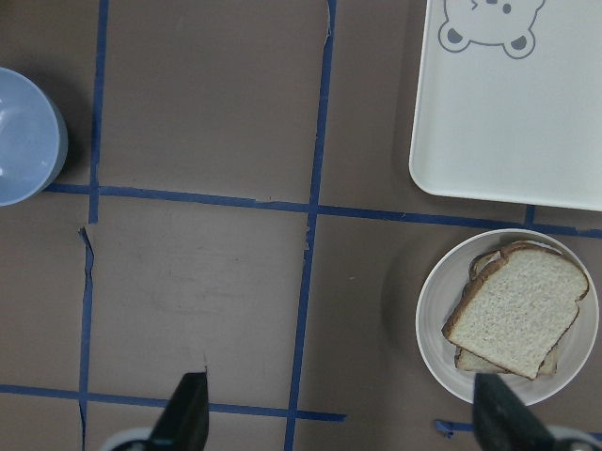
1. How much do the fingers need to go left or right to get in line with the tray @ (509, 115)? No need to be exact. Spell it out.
Twenty-one centimetres to the right
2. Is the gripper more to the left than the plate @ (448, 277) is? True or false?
True
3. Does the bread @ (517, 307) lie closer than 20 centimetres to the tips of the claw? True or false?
False
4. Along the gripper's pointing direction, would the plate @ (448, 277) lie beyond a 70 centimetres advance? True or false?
False
